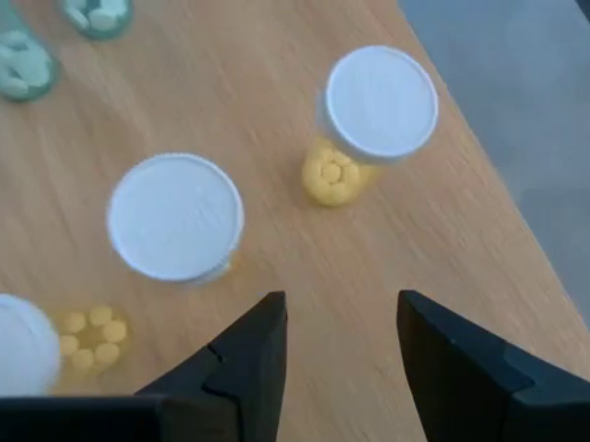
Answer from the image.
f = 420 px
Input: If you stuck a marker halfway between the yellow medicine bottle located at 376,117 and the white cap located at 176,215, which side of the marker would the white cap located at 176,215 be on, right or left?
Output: left
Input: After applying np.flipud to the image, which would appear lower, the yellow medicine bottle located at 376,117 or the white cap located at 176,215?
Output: the yellow medicine bottle
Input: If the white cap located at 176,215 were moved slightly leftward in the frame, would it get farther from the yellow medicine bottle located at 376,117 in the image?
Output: yes
